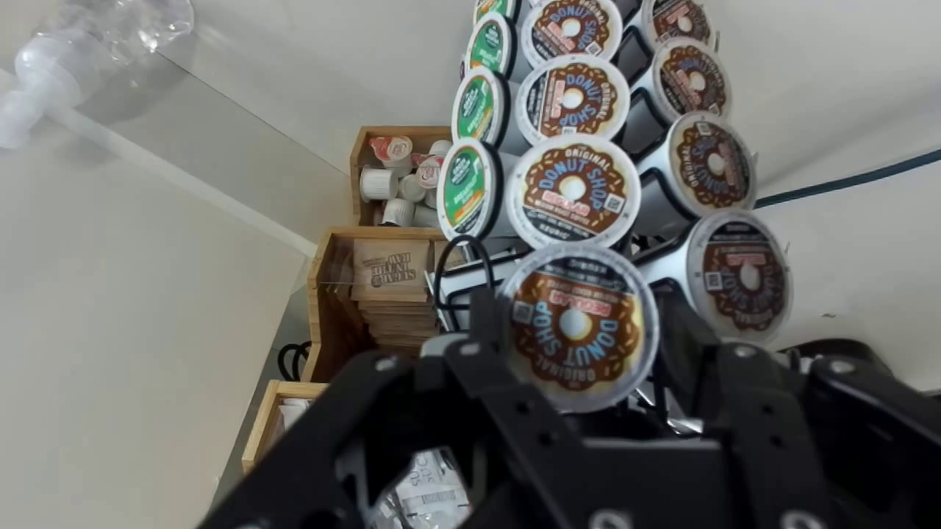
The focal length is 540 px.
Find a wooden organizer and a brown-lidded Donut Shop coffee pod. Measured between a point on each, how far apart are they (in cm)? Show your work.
Wooden organizer: pixel (323, 294), depth ≈ 43.0 cm
Brown-lidded Donut Shop coffee pod: pixel (575, 356), depth ≈ 16.2 cm
Offset in the image plane ≈ 15.0 cm
Depth offset = 43.0 − 16.2 = 26.8 cm
Total distance = √(offset in the image plane² + depth offset²) = √(15.0² + 26.8²) = 30.7 cm
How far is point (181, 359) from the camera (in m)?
0.42
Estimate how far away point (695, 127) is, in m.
0.24
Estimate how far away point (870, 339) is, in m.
0.70
